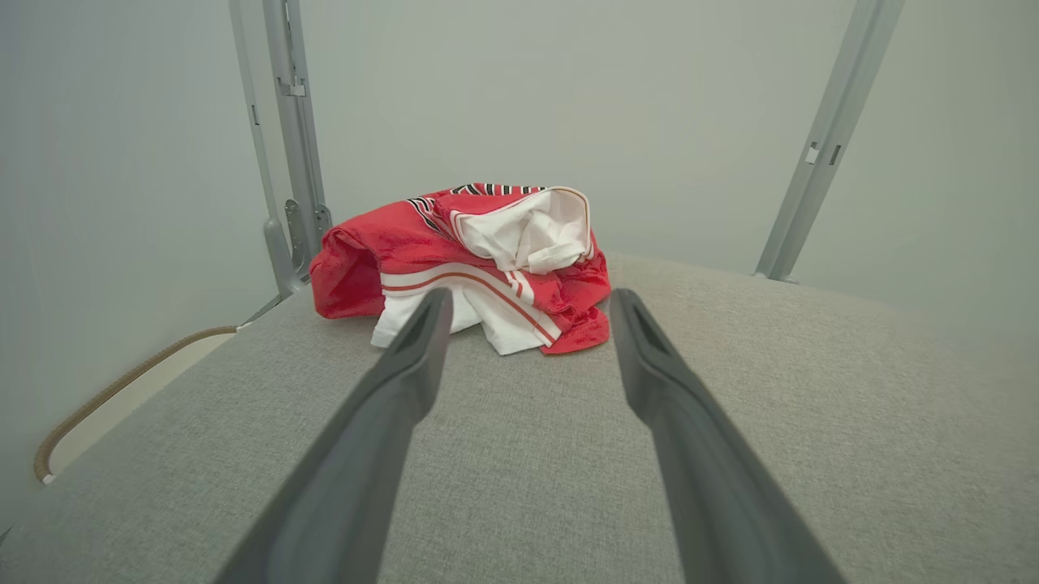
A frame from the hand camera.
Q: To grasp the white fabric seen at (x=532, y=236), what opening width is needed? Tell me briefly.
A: Approximately 5.4 centimetres.
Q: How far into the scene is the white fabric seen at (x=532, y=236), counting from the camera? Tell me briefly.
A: It's 29.6 centimetres away.
